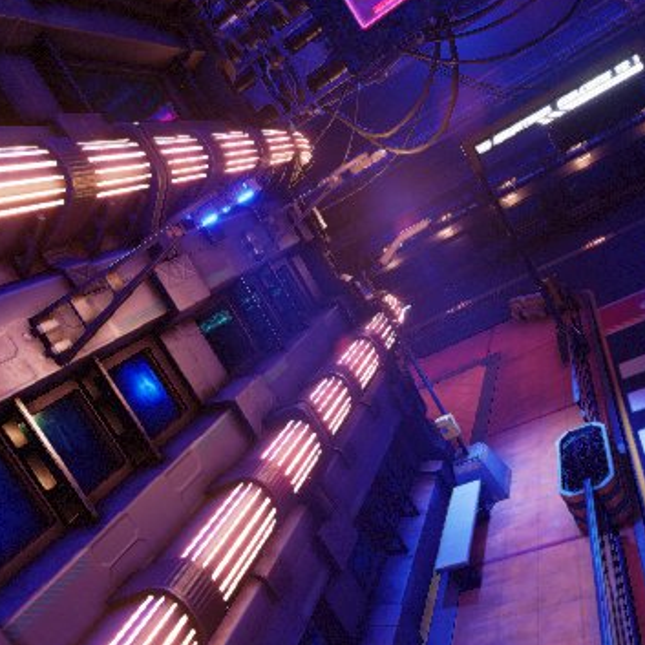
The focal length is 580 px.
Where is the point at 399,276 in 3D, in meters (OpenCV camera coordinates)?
(5.99, -3.56, 44.02)

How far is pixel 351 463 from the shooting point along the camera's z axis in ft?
35.5

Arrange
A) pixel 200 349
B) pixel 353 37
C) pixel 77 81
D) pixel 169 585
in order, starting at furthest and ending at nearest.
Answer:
1. pixel 353 37
2. pixel 77 81
3. pixel 200 349
4. pixel 169 585

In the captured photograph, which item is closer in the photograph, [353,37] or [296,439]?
[296,439]

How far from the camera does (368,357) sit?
11.4 meters

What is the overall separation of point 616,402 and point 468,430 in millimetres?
4262

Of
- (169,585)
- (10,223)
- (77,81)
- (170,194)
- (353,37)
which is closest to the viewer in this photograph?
(169,585)

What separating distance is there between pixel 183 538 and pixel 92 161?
4643 millimetres

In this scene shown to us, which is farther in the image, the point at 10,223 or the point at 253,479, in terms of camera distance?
the point at 253,479

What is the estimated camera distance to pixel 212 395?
9332 mm

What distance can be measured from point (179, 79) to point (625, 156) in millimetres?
32600

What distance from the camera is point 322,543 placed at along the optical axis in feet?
30.3

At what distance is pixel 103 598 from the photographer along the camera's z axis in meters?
6.22

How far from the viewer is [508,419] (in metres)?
15.9

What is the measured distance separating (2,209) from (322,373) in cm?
565

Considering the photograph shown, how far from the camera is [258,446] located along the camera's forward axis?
8734 millimetres

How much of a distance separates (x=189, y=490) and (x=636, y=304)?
54.1ft

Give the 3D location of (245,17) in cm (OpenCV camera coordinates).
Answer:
(-242, -990, 1871)

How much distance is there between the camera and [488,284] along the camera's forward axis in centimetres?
3293

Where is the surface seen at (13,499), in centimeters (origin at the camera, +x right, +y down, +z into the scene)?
(-326, 187, 665)

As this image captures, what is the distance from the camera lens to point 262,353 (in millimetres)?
11114

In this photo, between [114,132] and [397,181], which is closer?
[114,132]

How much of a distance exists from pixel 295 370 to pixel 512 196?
105 ft
